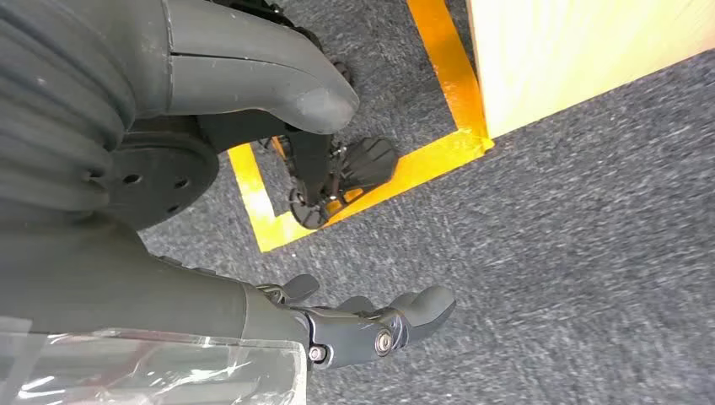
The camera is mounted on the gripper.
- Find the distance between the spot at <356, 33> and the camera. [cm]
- Roughly 54.6 centimetres from the viewpoint.
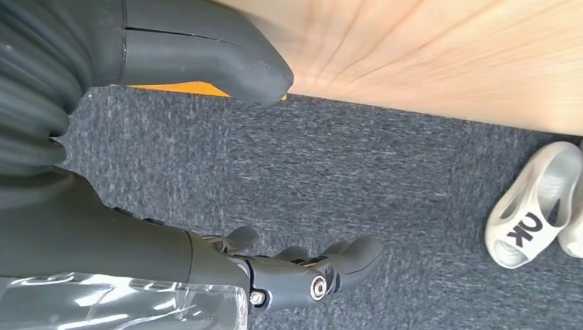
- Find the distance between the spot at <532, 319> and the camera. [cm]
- Roughly 74.4 centimetres from the viewpoint.
